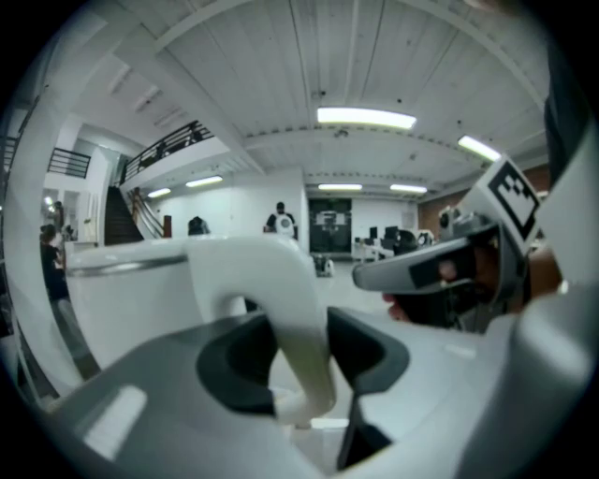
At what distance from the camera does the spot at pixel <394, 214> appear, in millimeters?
5356 millimeters
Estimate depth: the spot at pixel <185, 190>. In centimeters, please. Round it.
366 centimeters
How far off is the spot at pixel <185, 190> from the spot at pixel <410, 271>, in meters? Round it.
5.45 meters
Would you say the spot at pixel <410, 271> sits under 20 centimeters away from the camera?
yes
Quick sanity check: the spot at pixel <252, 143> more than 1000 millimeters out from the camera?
yes
